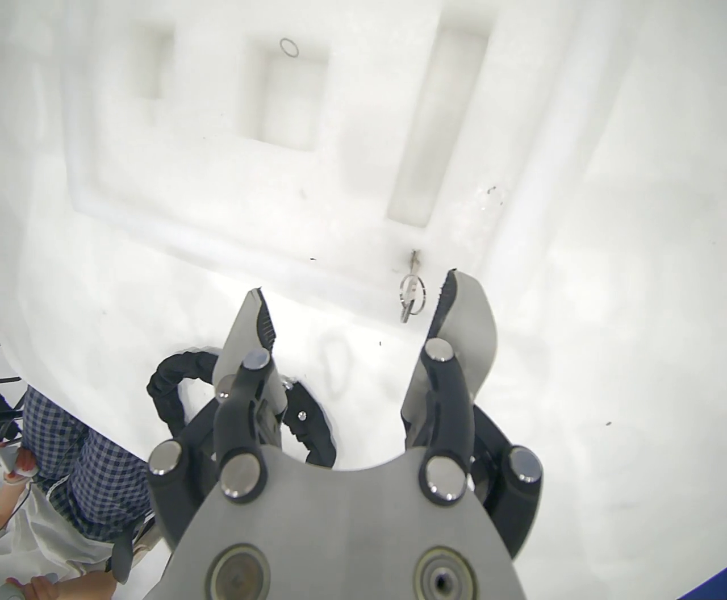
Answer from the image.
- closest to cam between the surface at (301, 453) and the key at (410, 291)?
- The key at (410, 291).
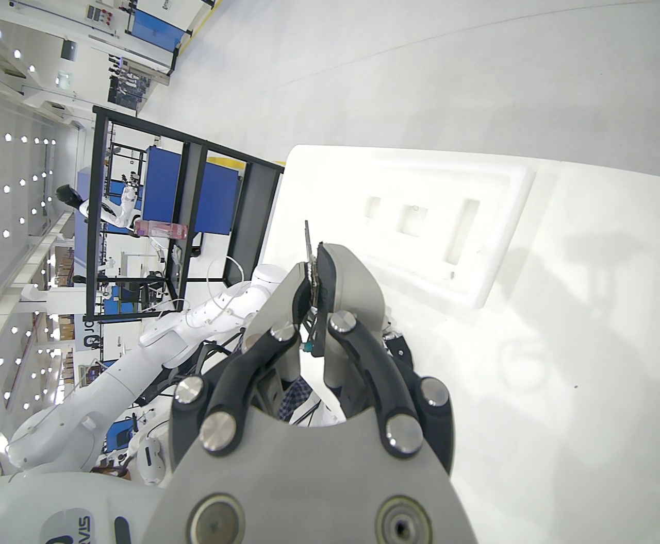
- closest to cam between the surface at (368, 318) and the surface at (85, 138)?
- The surface at (368, 318).
